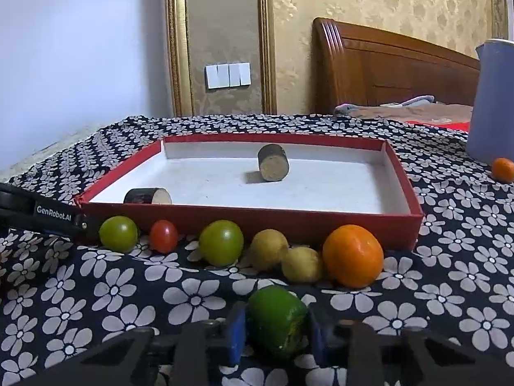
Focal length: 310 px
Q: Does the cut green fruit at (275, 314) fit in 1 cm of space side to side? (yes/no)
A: No
